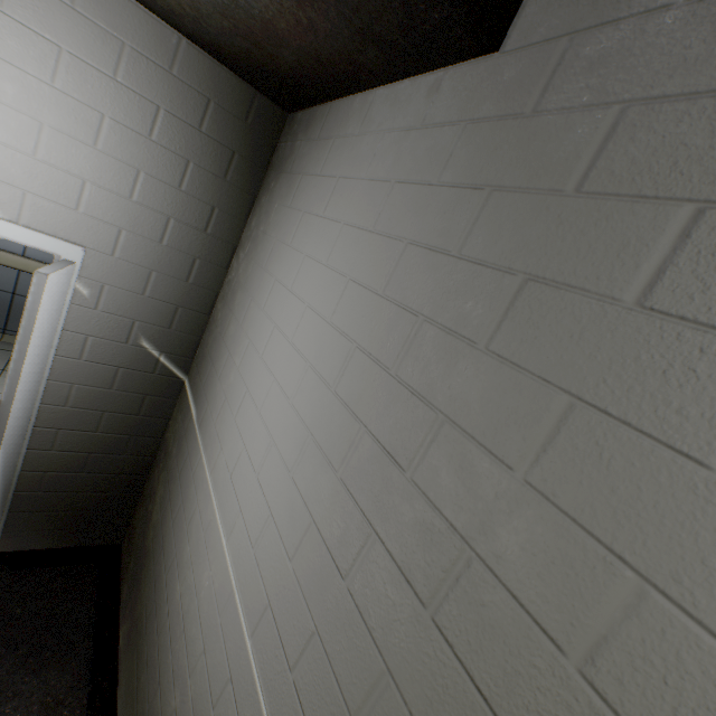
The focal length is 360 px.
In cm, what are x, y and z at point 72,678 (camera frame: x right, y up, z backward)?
(-161, -180, -201)

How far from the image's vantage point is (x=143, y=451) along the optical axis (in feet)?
8.54

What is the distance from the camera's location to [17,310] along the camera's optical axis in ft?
14.6

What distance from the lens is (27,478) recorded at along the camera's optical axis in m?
2.30

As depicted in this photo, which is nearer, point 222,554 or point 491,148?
point 491,148

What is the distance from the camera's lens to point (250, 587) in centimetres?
123

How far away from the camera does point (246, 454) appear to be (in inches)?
58.8

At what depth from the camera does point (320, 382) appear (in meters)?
1.19

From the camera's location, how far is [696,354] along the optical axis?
19.3 inches

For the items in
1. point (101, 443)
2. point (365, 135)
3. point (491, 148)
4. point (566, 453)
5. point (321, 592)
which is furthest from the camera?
point (101, 443)

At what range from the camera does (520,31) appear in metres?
0.88

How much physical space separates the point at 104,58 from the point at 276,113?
833mm

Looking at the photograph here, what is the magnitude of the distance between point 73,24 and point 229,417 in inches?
74.6

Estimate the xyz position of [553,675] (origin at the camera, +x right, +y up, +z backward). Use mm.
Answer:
(288, -468, -528)

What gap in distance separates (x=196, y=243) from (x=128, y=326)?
0.66 metres

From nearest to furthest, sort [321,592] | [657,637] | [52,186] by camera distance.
[657,637]
[321,592]
[52,186]

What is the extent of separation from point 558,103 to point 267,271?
137 cm

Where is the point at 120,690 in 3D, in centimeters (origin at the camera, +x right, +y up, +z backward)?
(-135, -188, -203)

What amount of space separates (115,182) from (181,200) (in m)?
0.32

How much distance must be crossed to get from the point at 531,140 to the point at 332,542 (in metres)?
1.08

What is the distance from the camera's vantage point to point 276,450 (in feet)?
4.29

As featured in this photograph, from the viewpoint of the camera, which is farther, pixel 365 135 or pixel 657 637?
pixel 365 135

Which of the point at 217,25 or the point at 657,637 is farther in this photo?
the point at 217,25
